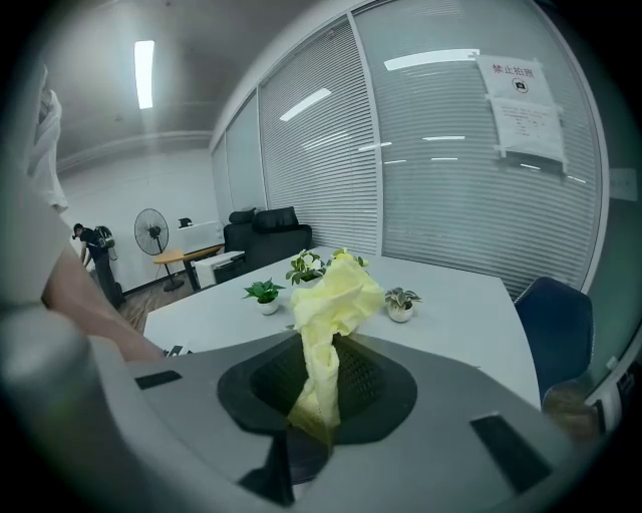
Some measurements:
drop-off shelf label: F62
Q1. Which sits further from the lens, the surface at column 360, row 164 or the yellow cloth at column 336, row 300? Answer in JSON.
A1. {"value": "surface at column 360, row 164"}

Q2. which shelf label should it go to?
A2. shelf label F62

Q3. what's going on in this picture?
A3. a gripper's wide-angle view shows a crumpled yellow cloth in front of a white table with small potted plants, in an office with glass walls and blinds.

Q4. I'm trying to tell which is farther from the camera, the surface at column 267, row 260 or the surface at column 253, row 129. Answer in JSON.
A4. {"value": "surface at column 253, row 129"}

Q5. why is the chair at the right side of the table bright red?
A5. it isn't red, that chair is dark blue.

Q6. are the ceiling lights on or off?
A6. on

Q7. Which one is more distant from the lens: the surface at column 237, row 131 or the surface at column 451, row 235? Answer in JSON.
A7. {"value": "surface at column 237, row 131"}

